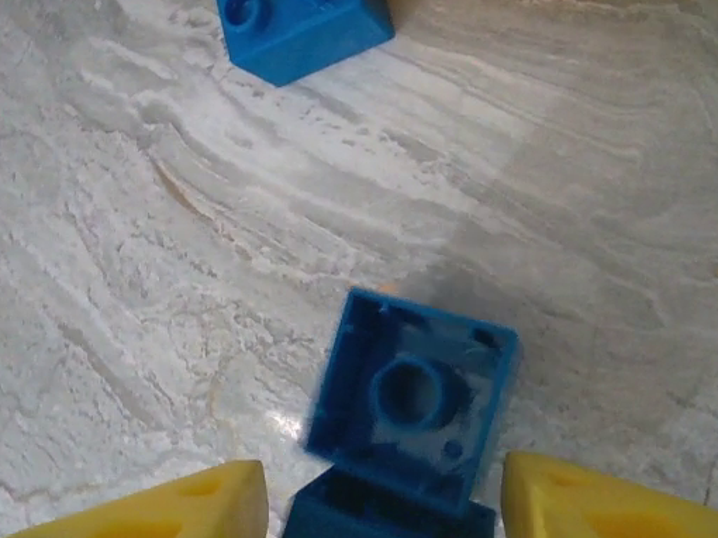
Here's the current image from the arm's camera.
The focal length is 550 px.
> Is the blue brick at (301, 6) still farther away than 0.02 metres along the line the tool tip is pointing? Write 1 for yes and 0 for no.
1
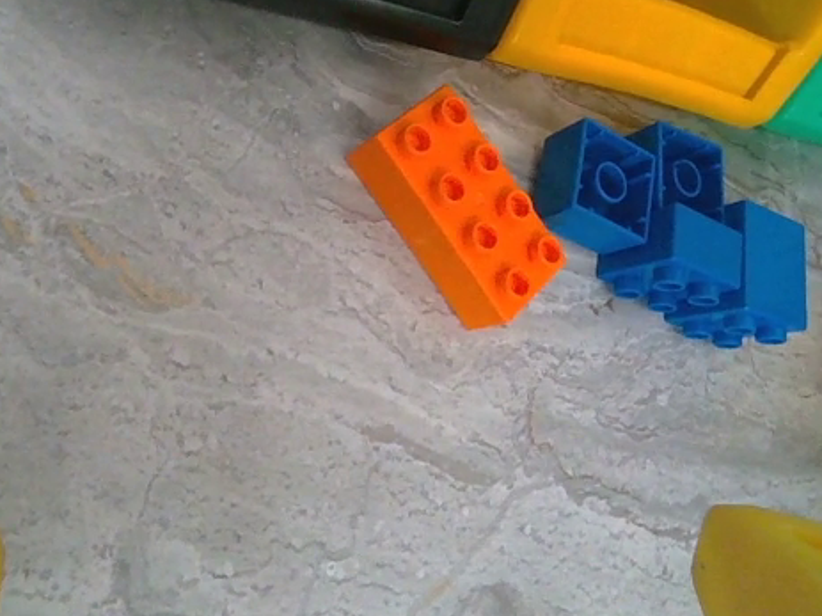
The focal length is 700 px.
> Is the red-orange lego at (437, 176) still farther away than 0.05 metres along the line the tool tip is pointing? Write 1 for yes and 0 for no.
1
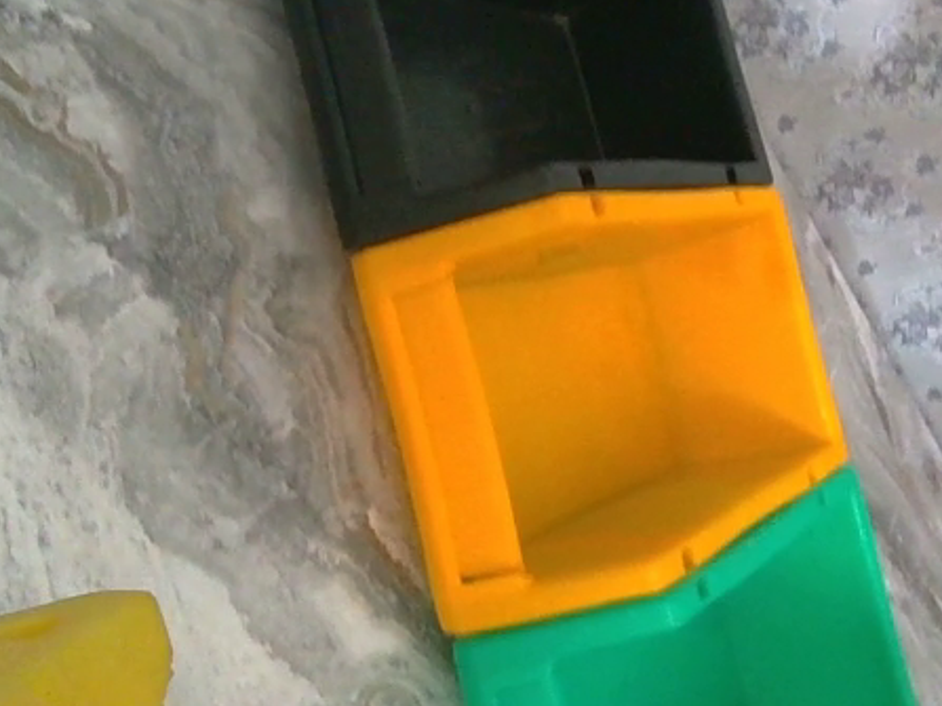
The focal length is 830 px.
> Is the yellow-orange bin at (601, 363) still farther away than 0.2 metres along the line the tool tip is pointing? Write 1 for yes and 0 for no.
1
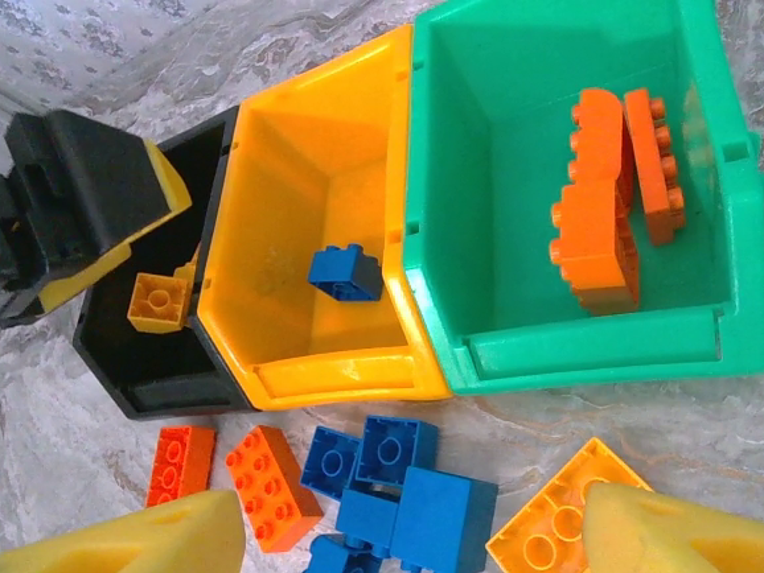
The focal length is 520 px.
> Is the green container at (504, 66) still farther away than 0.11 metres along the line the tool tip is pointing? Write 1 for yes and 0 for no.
1
